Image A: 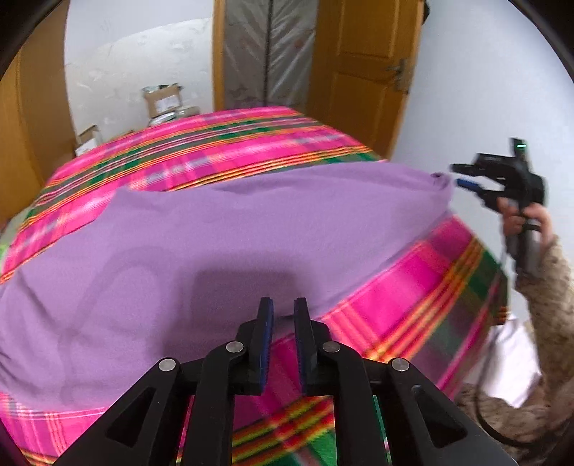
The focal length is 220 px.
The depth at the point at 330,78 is 1.247 m.
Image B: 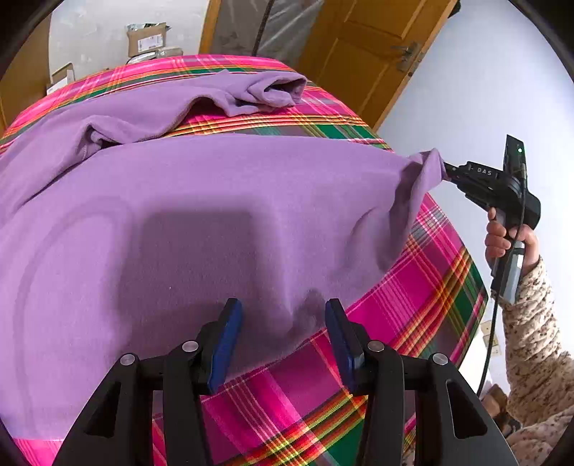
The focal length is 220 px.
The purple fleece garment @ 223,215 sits 0.149 m from the camera.
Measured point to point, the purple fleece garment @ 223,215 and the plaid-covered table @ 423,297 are 0.194 m apart.
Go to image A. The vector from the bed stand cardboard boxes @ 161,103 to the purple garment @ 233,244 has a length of 1.245 m.
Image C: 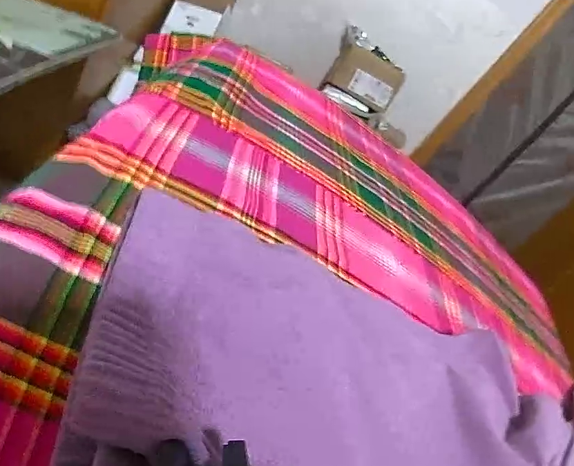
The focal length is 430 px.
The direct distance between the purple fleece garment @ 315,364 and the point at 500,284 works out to 0.513 m.
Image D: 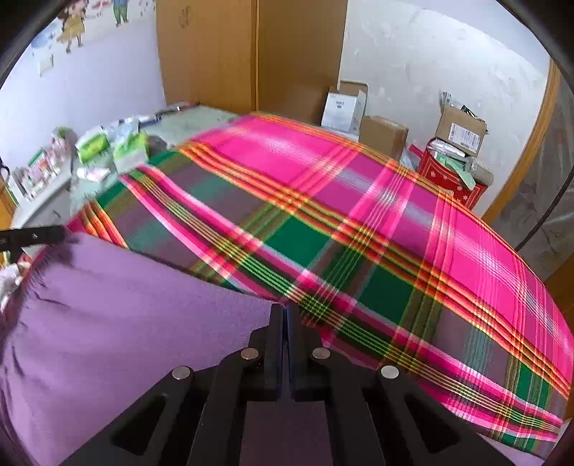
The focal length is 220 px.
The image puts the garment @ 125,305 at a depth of 0.125 m.
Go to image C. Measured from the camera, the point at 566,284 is 1.517 m away.
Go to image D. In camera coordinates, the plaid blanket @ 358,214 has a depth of 0.189 m.
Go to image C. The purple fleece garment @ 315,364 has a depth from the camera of 0.182 m.
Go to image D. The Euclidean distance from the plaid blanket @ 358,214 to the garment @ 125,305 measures 0.205 m.
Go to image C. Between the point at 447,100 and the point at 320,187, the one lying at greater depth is the point at 447,100.
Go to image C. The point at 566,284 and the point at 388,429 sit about 1.745 m from each other.
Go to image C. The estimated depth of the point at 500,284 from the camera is 0.590 m.
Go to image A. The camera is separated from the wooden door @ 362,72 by 0.946 m.
